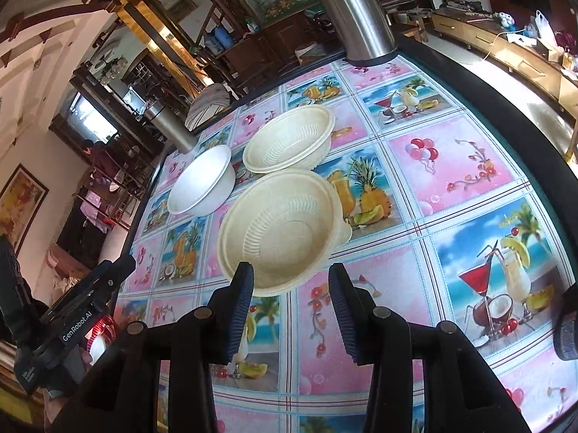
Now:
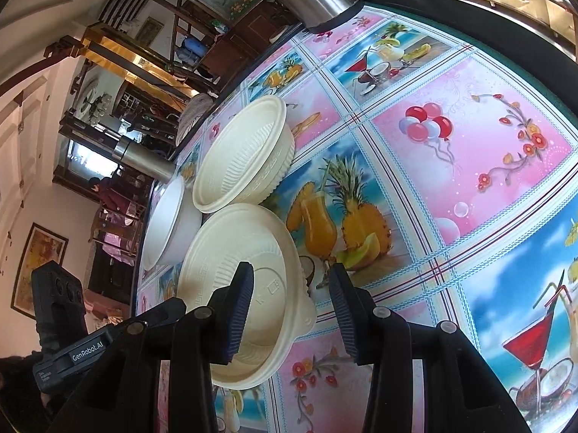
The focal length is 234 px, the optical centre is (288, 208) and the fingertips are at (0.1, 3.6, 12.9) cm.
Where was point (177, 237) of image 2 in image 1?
[215, 191]
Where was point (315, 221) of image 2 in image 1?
[341, 194]
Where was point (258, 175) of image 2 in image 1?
[309, 156]
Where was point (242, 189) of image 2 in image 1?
[295, 162]
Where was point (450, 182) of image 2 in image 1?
[431, 184]
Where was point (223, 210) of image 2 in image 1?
[278, 172]
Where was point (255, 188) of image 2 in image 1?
[304, 163]
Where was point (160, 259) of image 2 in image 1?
[193, 207]
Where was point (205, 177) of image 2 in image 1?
[259, 147]
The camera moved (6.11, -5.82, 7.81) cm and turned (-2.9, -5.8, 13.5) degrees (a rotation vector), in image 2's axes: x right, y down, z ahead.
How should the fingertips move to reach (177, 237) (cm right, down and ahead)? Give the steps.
In image 1: (215, 191)
Lens distortion: too large to triangulate
Estimated depth ≈ 27.1 cm
Right of the camera ≈ -14.0 cm
Down from the camera ≈ 3.8 cm
Offset = (right, down, depth) - fingertips = (-14.0, 3.8, 27.1) - (0.1, 3.6, 12.9) = (-14.1, 0.2, 14.2) cm
Is that point where the fingertips would close? no
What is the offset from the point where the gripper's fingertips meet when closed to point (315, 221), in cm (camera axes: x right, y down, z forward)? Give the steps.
In image 1: (341, 194)
Lens distortion: small
Corrected for the turn = (341, 194) rotated by (2.9, 5.8, -13.5) degrees = (360, 166)
Shift in y = 166 - 221 = -55 px
Pixels from centre = 166 - 208 = -42 px
Depth = (focal length · move down - pixels from centre · move ahead) / shift = (234 · (-5.82) - (-42) · 7.81) / (-55) = (-1361.88 - (-328.02)) / (-55) = -1033.86 / (-55) = 18.8 cm
Right of the camera = (x - centre x) · depth / focal length = (315 - 288) · 18.8 / 234 = 2.2 cm
Down from the camera = (y - centre y) · depth / focal length = (221 - 208) · 18.8 / 234 = 1.0 cm
Offset = (right, down, depth) - fingertips = (2.2, 1.0, 18.8) - (0.1, 3.6, 12.9) = (2.1, -2.6, 5.9) cm
Is that point where the fingertips would close? no
